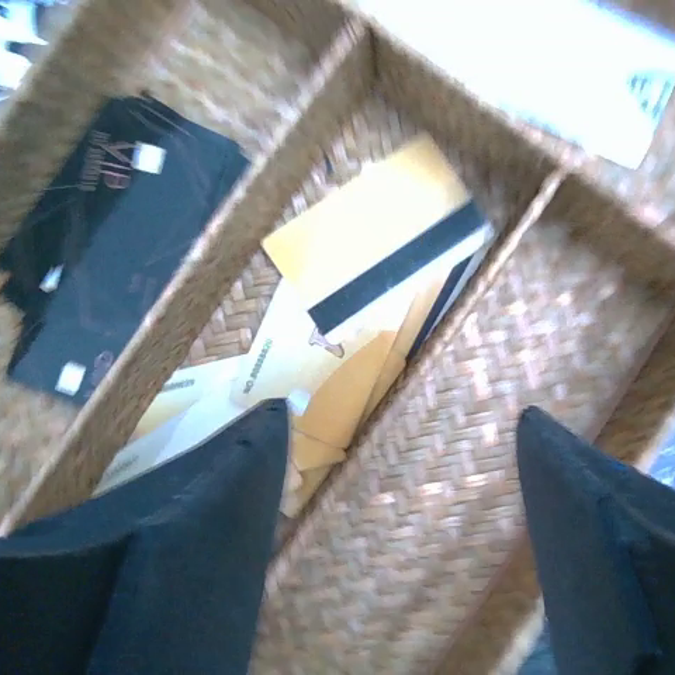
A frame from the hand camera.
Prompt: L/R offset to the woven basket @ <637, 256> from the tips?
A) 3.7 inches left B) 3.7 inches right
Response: B

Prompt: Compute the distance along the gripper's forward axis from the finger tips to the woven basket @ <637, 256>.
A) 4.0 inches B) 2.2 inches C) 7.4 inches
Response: A

